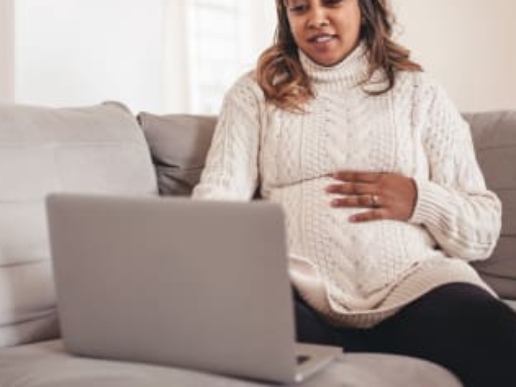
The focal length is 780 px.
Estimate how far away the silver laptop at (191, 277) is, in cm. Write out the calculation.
Edges: (62, 334), (340, 349)
Actual size: about 33.2 cm
Size in pixels = sqrt((340 - 62)^2 + (349 - 334)^2) = 278 px
Depth = focal length * actual size / size in pixels = 780 * 33.2 / 278 = 93.2 cm
